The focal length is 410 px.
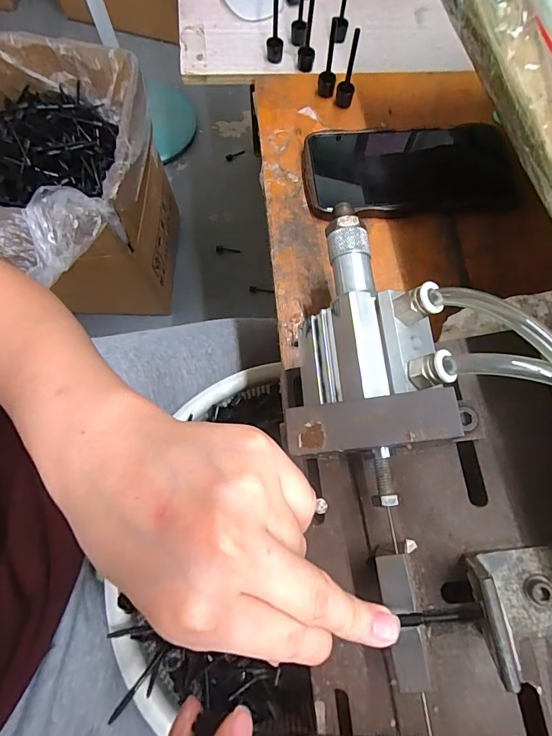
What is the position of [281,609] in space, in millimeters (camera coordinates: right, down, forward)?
(3, 81, 152)

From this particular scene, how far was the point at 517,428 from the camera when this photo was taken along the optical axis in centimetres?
21.5

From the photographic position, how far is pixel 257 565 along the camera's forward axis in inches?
5.59

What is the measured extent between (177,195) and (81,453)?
1.09 meters

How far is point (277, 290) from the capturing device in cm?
29.3

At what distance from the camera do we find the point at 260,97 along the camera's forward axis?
1.091 ft

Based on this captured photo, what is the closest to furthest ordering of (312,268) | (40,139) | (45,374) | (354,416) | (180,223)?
(354,416), (45,374), (312,268), (40,139), (180,223)

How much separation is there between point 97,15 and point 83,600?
122.2 cm

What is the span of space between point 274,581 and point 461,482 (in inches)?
4.75

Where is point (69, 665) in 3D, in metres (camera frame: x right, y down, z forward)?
(-0.162, 0.232, 0.369)

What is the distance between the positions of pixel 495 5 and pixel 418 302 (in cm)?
16.4

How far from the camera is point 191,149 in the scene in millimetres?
1152

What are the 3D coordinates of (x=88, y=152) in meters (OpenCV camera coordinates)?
(-0.347, -0.405, 0.748)

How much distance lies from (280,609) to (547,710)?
0.14 meters

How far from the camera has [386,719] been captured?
0.21 metres

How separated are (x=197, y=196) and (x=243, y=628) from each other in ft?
3.78

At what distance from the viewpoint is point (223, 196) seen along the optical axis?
1124 mm

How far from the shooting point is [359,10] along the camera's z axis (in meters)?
0.36

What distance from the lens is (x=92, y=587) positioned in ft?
1.36

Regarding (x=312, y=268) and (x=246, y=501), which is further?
(x=312, y=268)

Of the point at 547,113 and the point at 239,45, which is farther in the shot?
the point at 239,45

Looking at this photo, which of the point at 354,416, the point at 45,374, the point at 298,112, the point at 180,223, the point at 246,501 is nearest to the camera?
the point at 246,501
